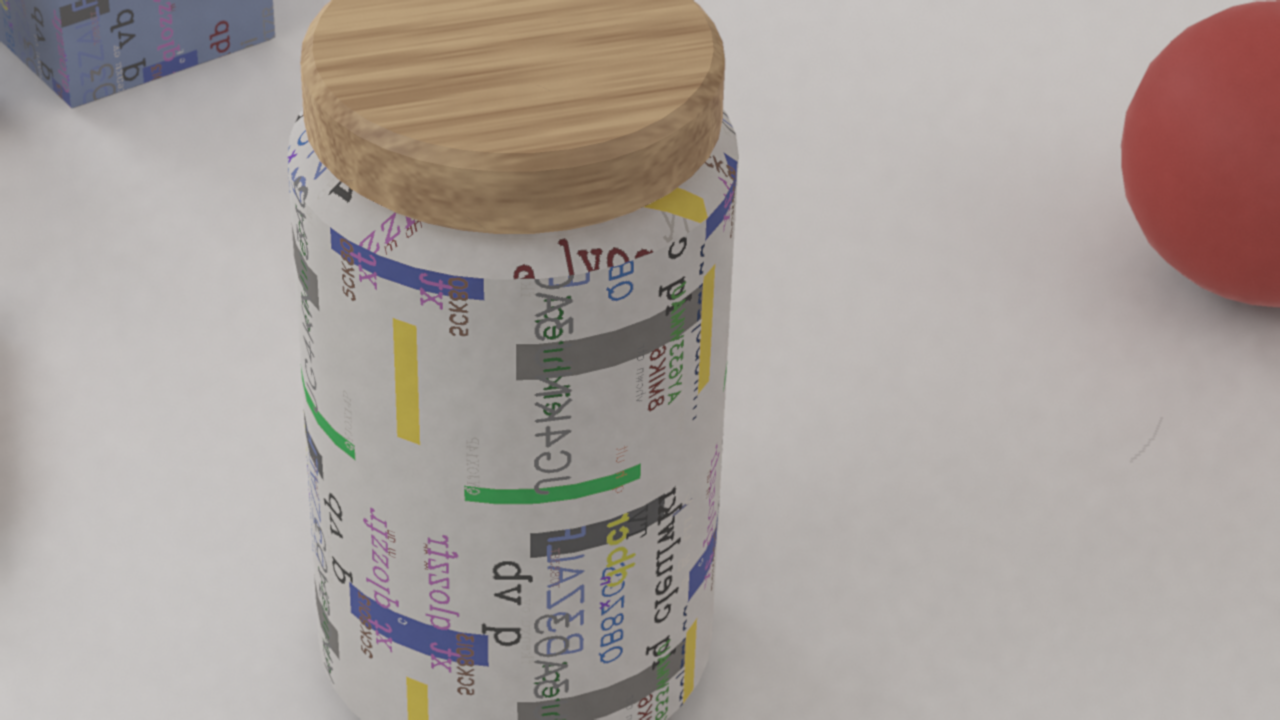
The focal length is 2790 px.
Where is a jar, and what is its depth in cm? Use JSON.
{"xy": [513, 351], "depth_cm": 43.7}
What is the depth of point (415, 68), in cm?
43.8
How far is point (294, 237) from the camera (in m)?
0.458
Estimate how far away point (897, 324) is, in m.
0.611
